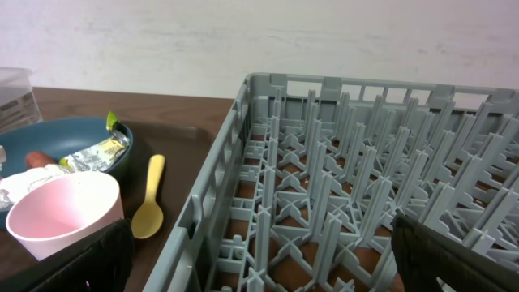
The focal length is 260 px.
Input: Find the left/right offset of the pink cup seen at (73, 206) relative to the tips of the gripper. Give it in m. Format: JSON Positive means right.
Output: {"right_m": -0.172}
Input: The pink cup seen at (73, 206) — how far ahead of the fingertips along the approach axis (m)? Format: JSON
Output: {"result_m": 0.124}
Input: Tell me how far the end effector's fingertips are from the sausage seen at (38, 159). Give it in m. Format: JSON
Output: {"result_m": 0.382}
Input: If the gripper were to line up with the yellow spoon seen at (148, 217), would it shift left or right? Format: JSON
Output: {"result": "left"}
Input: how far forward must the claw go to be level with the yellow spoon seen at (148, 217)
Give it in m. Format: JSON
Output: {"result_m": 0.161}
